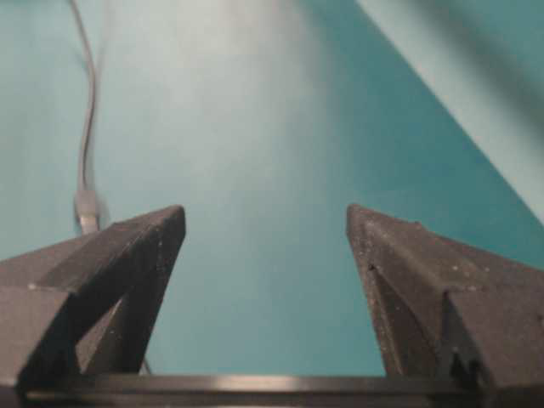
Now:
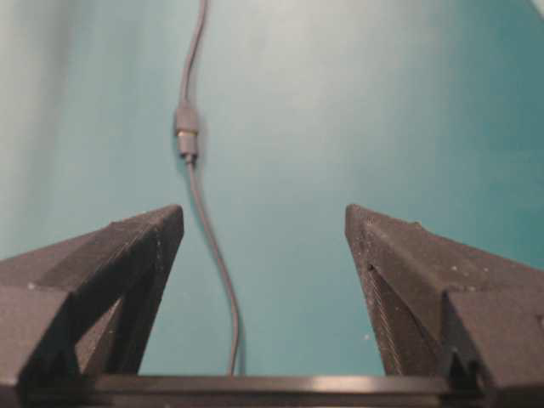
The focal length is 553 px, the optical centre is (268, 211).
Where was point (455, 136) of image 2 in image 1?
[338, 185]
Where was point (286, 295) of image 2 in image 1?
[199, 362]
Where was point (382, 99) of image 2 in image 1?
[270, 159]
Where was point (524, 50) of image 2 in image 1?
[391, 97]
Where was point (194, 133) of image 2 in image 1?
[95, 217]
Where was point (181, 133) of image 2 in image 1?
[83, 218]
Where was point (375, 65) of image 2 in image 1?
[260, 126]
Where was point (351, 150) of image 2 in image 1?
[246, 211]
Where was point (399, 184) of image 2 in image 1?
[292, 239]
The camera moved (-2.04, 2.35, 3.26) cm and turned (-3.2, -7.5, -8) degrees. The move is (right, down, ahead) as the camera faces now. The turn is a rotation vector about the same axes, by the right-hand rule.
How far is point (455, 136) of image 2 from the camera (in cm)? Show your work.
Match in image 1: (338, 185)
Lens distortion: small
Without the rotation = (338, 185) rotated by (3.2, 7.5, 8) degrees = (419, 168)
Parallax in x = 419 - 455 = -36 px
Pixels from centre = 419 - 268 = 151 px
Depth = (focal length × move right - pixels from centre × move ahead) / parallax = (553 × (-2.04) - 151 × 3.26) / (-36) = (-1128.12 - 492.26) / (-36) = -1620.38 / (-36) = 45.0 cm
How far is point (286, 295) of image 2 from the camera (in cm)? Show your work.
Match in image 1: (199, 362)
Lens distortion: small
Without the rotation = (199, 362) rotated by (3.2, 7.5, 8) degrees = (254, 322)
Parallax in x = 254 - 286 = -32 px
Pixels from centre = 254 - 268 = -14 px
Depth = (focal length × move right - pixels from centre × move ahead) / parallax = (553 × (-2.04) - (-14) × 3.26) / (-32) = (-1128.12 - (-45.64)) / (-32) = -1082.48 / (-32) = 33.8 cm
